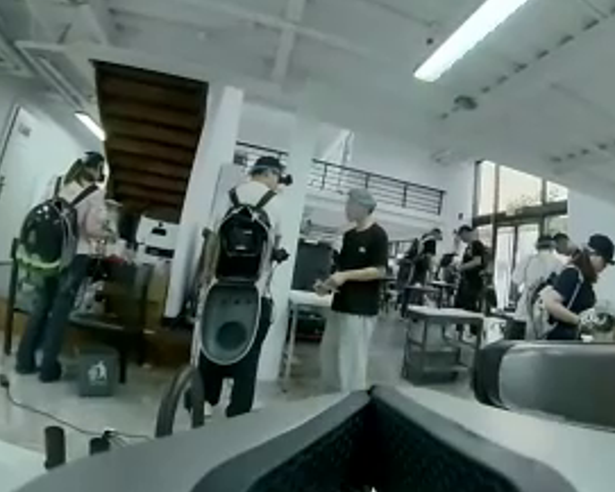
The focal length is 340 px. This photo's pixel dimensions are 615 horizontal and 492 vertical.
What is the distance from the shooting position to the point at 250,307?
2.148m

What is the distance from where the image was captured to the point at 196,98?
11.750ft

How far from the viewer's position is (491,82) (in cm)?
260.6

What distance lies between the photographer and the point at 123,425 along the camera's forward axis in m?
1.833

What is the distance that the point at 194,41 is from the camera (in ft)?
9.528

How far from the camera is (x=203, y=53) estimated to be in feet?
9.588

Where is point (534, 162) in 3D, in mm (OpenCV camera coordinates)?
(2946, -1087, 3792)

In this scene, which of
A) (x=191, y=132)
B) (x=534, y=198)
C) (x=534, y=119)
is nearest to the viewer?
(x=534, y=119)

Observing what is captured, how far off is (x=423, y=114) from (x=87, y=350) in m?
3.678

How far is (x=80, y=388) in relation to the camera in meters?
2.007

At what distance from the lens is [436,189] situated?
16.924 feet

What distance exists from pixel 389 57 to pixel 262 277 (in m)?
2.031

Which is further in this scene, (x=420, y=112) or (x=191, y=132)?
(x=191, y=132)

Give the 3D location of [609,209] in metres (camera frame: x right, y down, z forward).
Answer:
(4.773, -0.509, 4.179)

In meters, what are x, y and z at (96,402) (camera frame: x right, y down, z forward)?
(-1.343, 0.980, 1.998)

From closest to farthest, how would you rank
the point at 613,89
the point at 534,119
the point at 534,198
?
the point at 613,89, the point at 534,119, the point at 534,198

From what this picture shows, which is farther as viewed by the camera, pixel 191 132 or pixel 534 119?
pixel 191 132

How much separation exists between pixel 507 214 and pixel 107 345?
541.0cm

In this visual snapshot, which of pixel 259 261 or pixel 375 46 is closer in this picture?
pixel 259 261

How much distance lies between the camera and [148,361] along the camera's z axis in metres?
2.881

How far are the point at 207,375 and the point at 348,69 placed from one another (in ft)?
9.139

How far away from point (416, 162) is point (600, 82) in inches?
123.19

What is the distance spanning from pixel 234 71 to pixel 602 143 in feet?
13.835
